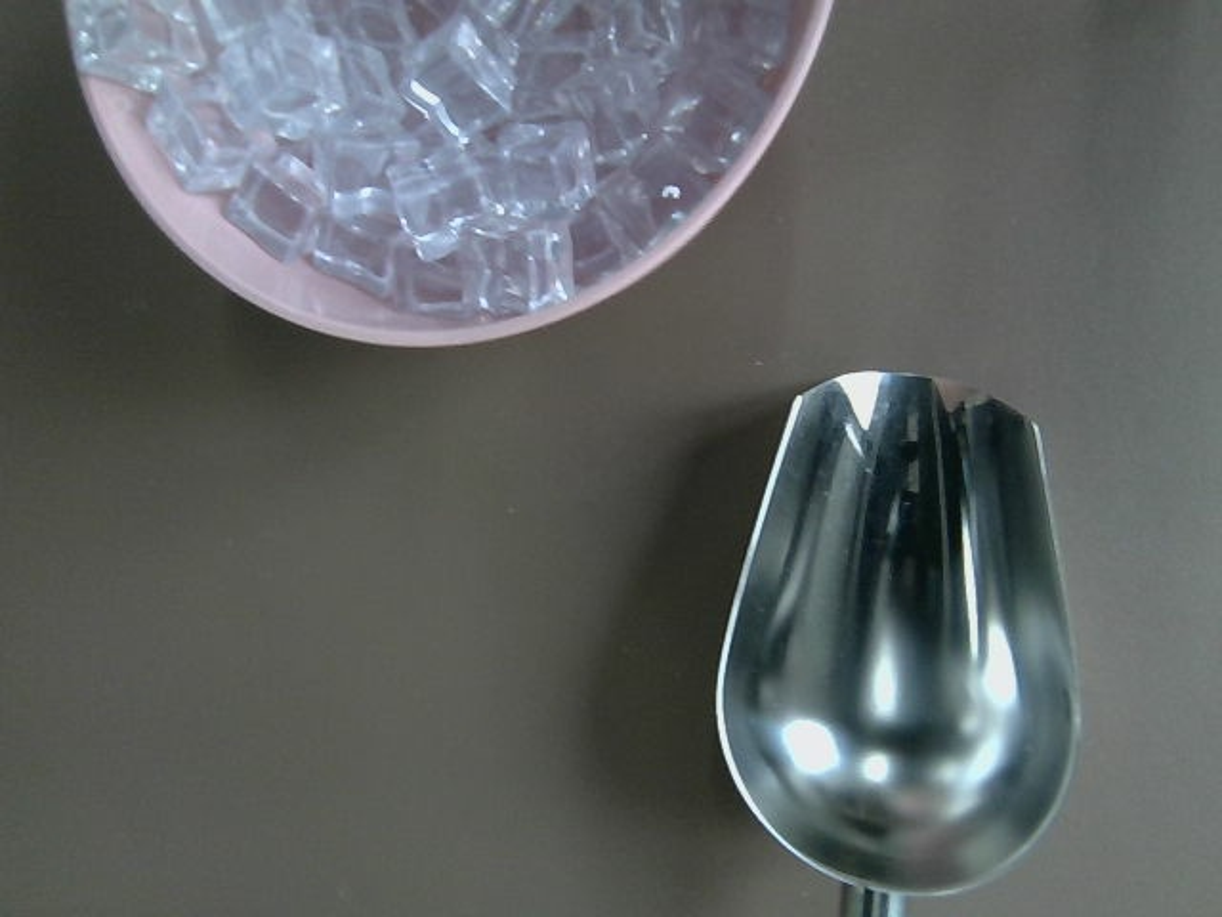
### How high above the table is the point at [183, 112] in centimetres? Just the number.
6.4

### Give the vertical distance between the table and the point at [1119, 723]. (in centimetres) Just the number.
0.0

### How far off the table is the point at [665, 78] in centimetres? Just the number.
3.2

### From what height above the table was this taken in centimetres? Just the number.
30.1

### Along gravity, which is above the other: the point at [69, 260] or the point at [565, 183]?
point at [565, 183]

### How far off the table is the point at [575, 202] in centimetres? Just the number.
3.4

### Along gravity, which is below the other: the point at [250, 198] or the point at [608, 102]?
point at [608, 102]

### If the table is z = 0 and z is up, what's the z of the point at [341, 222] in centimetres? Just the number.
4.4

